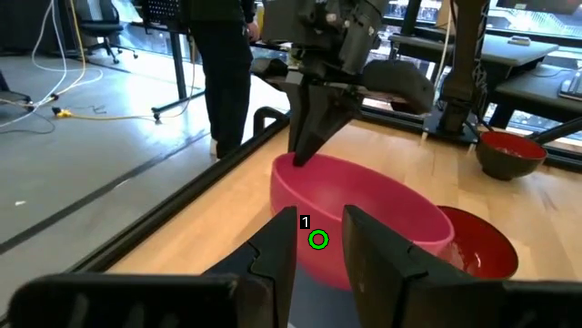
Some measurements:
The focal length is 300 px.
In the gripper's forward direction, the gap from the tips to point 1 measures 2.6 in.
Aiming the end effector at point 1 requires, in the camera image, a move down.
